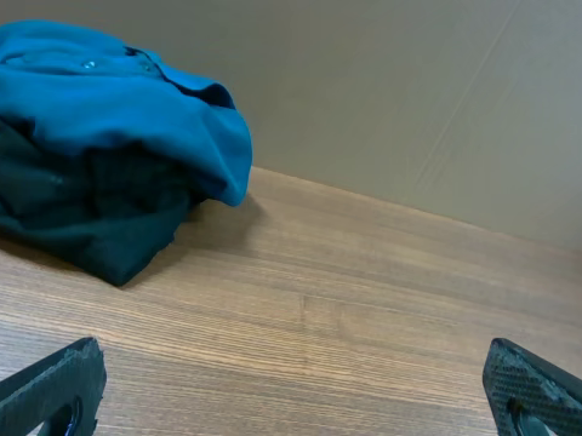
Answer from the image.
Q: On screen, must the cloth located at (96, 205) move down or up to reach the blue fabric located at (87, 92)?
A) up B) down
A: A
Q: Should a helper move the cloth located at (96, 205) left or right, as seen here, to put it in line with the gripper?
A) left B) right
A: B
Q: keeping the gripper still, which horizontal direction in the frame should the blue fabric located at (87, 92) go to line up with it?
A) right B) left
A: A
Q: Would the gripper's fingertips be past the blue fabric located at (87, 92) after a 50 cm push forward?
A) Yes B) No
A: A
